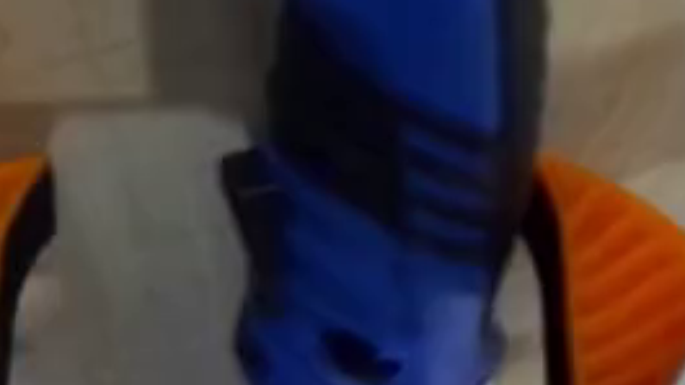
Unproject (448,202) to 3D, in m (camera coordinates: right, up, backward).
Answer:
(0.019, -0.002, -0.175)

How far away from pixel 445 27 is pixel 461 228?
0.038 m

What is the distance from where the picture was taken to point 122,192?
0.709ft

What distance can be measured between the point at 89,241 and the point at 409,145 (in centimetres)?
9.4

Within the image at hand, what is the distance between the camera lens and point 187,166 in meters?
0.214

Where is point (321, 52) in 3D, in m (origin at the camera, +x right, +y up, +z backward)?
(-0.004, 0.025, -0.169)

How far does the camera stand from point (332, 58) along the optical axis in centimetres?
16.9

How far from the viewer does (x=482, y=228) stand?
177 millimetres

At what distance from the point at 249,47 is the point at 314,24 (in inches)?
1.15

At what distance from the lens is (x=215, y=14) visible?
0.614 ft

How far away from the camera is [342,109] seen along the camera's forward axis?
0.172 meters

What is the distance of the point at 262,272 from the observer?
0.190 metres

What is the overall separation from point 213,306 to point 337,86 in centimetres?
9.7

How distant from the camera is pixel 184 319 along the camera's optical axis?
0.250 m

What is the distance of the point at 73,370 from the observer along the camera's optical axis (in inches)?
10.19

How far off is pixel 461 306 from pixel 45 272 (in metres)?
0.107

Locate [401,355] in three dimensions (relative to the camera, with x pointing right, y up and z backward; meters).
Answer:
(0.011, -0.032, -0.188)
